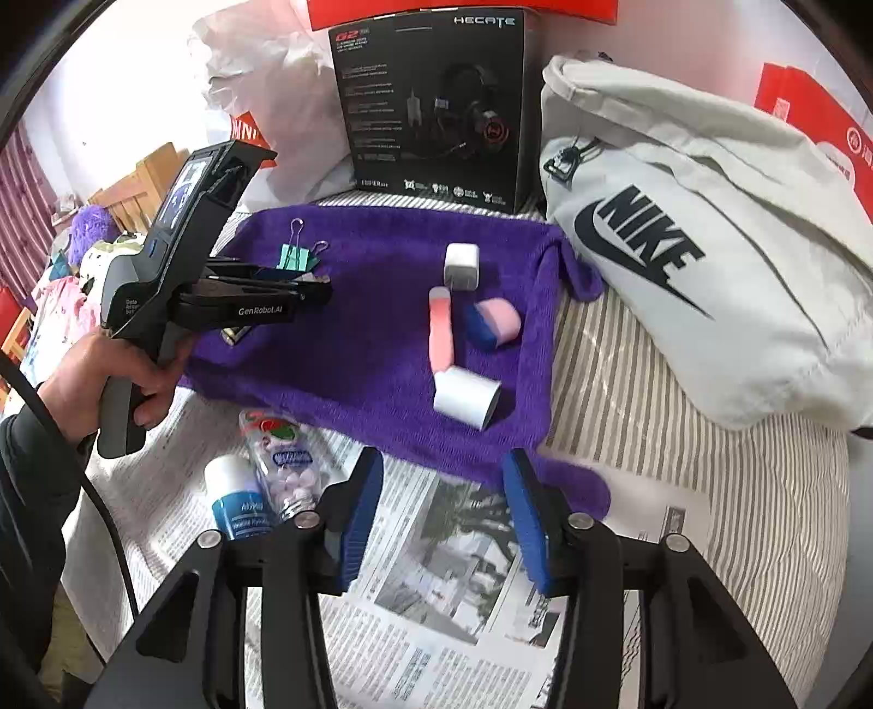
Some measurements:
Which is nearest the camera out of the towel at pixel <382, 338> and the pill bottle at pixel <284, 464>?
the pill bottle
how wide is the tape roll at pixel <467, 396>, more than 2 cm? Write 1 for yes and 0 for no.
1
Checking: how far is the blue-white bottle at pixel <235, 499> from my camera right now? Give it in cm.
~14.9 cm
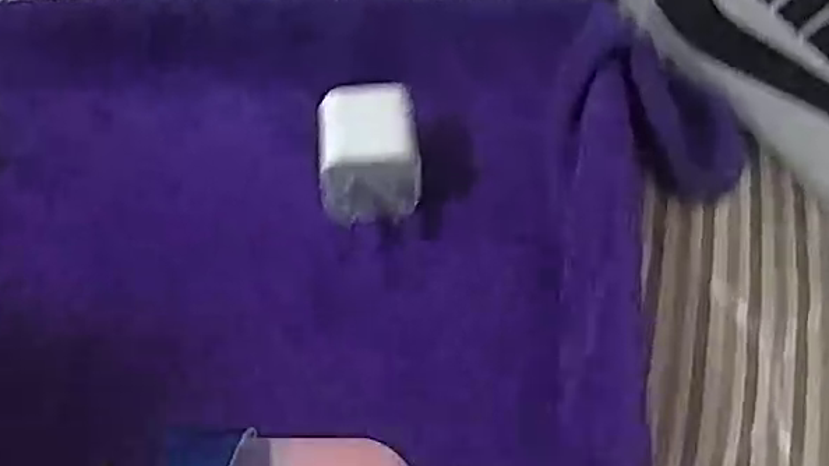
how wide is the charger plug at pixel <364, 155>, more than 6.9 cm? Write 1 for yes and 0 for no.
0
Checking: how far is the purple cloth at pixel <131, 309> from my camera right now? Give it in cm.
~24.7 cm
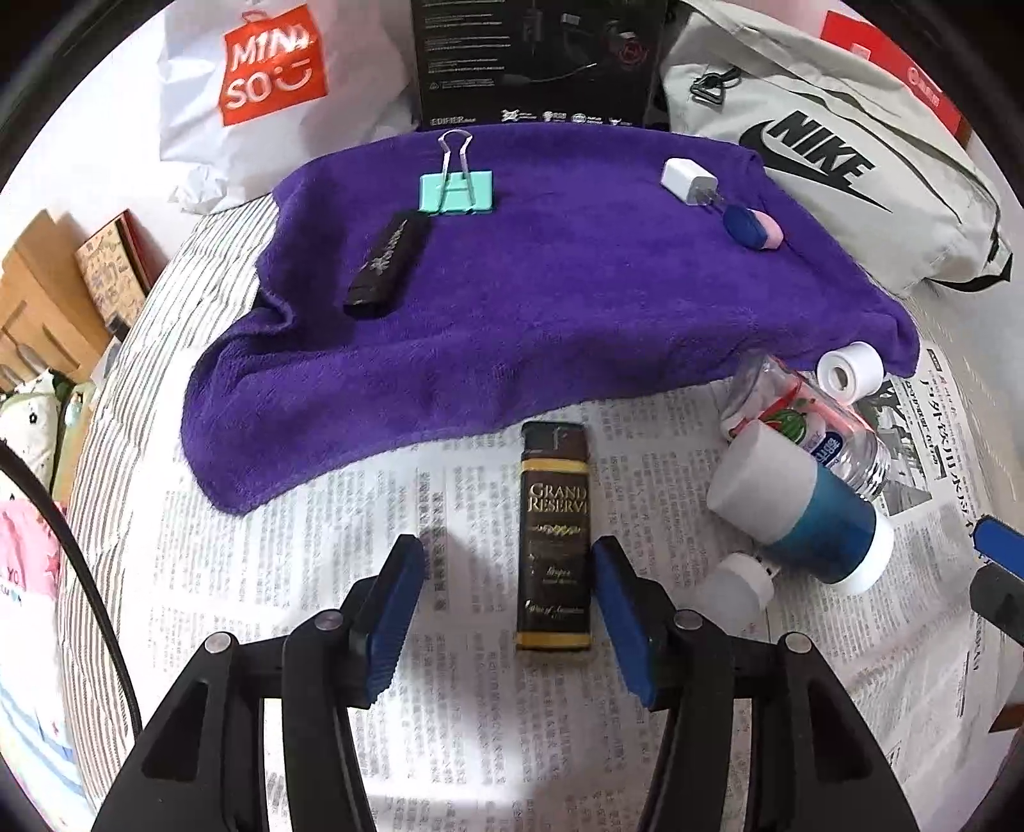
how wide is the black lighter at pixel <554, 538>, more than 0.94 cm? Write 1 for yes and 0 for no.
1
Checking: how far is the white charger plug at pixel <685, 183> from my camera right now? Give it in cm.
~20.0 cm
